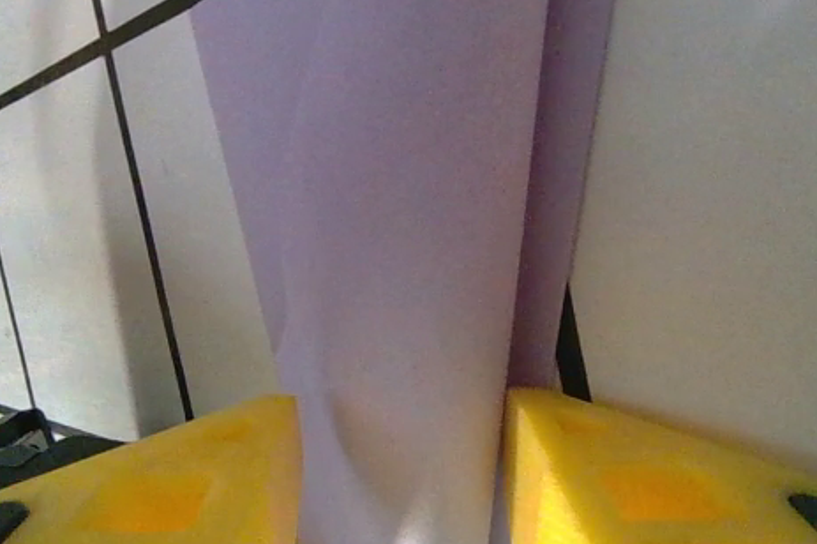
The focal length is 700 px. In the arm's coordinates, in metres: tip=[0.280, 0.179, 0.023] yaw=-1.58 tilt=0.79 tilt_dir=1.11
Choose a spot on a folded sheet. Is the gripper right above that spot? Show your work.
Folded sheet: pixel (419, 181)
Going straight down, the gripper lands at: (432, 408)
Error right in the image: about -0.002 m
Error up in the image: about 0.033 m
Image right, in the arm's axes = (cos(yaw), sin(yaw)) = (cos(-1.58), sin(-1.58)) = (-0.009, -1.000)
Image up, in the arm's axes = (-sin(yaw), cos(yaw)) = (1.000, -0.009)
Move = error right * image right + error up * image up = -0.002 * (-0.009, -1.000) + 0.033 * (1.000, -0.009) = (0.033, 0.002) m
New position = tip + move = (0.280, 0.179) + (0.033, 0.002) = (0.313, 0.181) m
Distance to move = sqrt(0.033^2 + 0.002^2) = 0.033 m
Lined up (within 0.02 m)? 0.033 >= 0.02, so no
